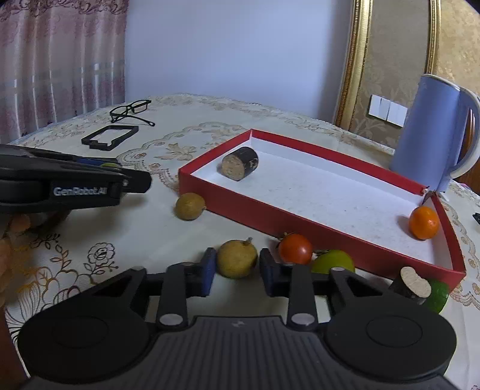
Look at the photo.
toward the small brown fruit at (190, 205), the camera-relative depth direction for the blue kettle at (427, 152): closer
The side of the image the small brown fruit at (190, 205) must move toward to reach the orange at (424, 222) is the right.
Relative to the green fruit at (335, 257), the blue kettle at (427, 152) in camera depth is farther.
the location of the blue kettle at (427, 152) relative to the orange at (424, 222), in camera left/right, up/down, forward/back: 13.0 centimetres to the right, 11.6 centimetres up and 9.9 centimetres forward
